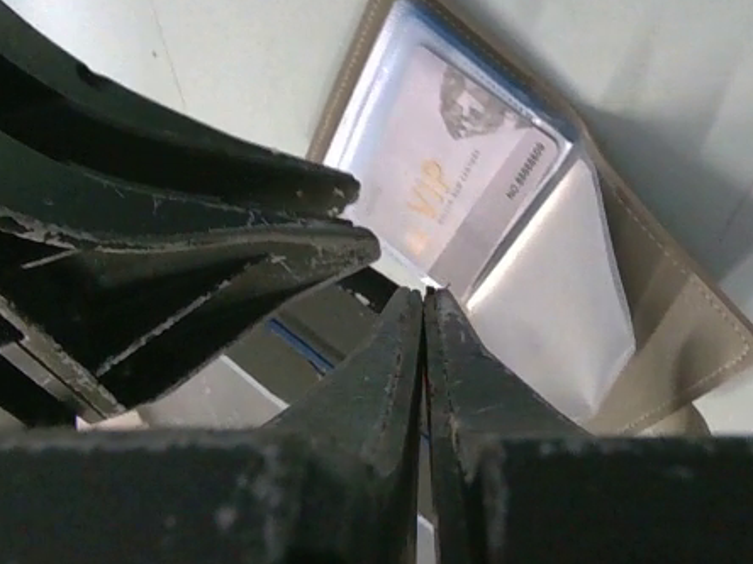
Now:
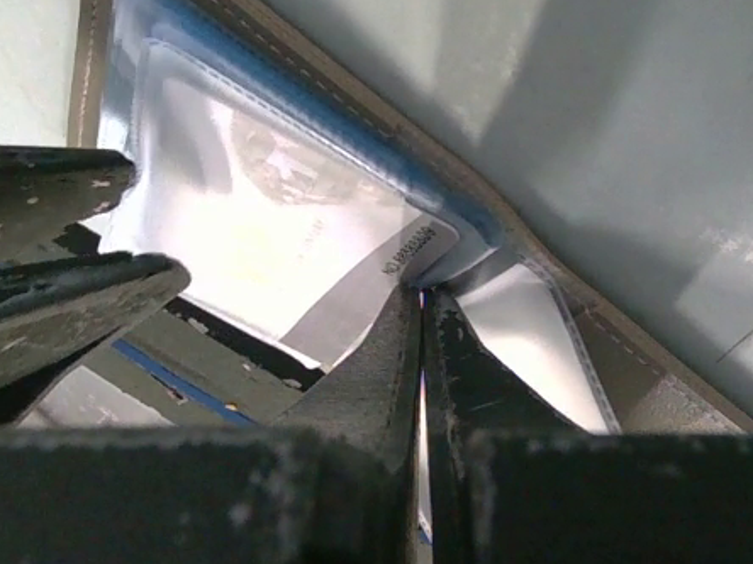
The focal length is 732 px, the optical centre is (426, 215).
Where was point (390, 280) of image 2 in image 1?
[511, 203]
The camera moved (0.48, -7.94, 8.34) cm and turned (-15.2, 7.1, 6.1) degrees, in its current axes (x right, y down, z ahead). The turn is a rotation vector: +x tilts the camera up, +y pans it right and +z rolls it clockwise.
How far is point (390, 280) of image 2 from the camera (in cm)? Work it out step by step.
In image 1: (511, 203)
Lens distortion: small
With the camera's turn undone = (511, 203) rotated by (15.2, -7.1, -6.1) degrees = (409, 0)
Disparity in y = 0 - 280 = -280 px
Pixels from centre = 0 - 215 = -215 px
Depth = (focal length × move down - pixels from centre × move ahead) / disparity = (732 × (-7.94) - (-215) × 8.34) / (-280) = (-5812.08 - (-1793.1)) / (-280) = -4018.98 / (-280) = 14.4 cm
